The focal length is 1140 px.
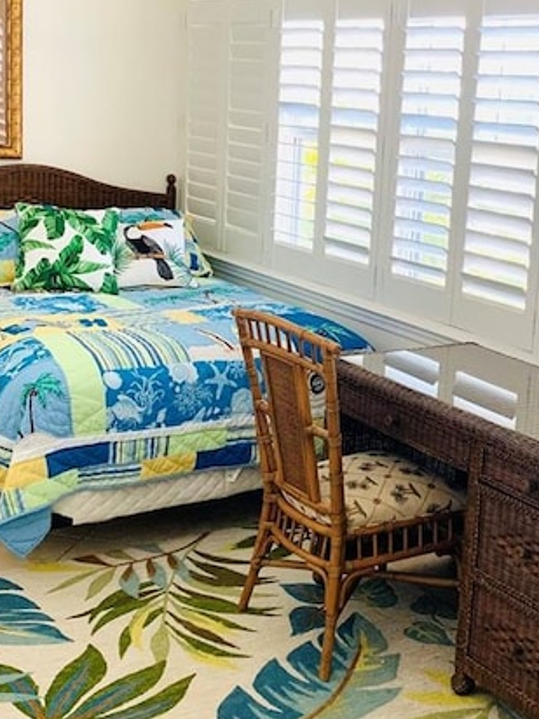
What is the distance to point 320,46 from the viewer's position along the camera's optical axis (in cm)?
450

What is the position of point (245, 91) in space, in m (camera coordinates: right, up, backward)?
(-0.11, 1.20, -5.09)

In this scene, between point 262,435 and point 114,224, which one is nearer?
point 262,435

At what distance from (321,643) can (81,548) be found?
103cm

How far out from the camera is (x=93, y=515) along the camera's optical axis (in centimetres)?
376

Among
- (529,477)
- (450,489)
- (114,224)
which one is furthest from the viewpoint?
(114,224)

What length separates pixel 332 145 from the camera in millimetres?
4494

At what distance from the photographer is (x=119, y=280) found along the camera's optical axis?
4965 millimetres

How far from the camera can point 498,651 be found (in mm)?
2916

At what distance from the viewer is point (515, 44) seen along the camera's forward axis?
11.6 ft

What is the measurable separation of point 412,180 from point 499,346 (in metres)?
0.73

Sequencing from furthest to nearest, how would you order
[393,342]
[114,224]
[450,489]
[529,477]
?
[114,224]
[393,342]
[450,489]
[529,477]

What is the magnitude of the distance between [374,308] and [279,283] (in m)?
0.72

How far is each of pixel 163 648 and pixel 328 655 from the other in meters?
0.49

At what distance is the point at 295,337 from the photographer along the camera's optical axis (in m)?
3.08

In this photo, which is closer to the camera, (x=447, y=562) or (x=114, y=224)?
(x=447, y=562)

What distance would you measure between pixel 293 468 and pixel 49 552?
1114 mm

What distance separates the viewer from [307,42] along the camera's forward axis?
4.59m

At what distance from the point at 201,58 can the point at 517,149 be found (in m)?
2.30

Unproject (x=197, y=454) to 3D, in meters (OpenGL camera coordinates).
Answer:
(-0.24, -0.32, -3.85)

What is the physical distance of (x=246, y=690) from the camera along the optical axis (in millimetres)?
3078

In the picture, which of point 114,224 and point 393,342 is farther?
point 114,224

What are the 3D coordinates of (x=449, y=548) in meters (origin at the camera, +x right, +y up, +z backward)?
(0.52, -0.55, -3.32)
